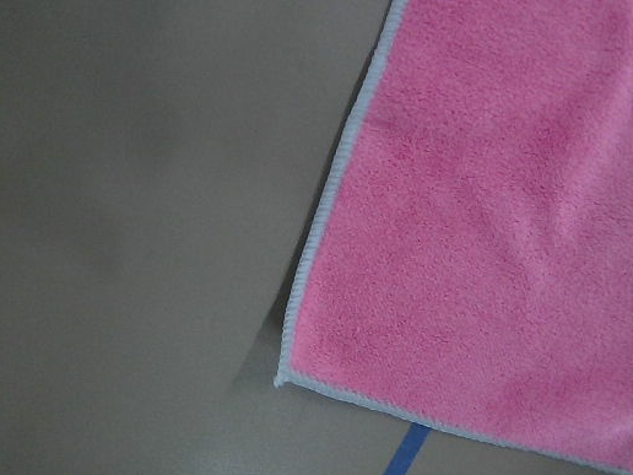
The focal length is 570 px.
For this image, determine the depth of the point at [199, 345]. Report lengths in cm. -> 25.3
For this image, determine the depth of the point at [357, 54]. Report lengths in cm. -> 24.6
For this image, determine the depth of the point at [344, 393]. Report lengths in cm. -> 26.5
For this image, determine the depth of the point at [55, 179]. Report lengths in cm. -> 23.1
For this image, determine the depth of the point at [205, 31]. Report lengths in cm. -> 23.2
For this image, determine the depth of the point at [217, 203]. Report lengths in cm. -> 24.4
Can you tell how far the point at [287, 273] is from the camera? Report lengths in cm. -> 25.5
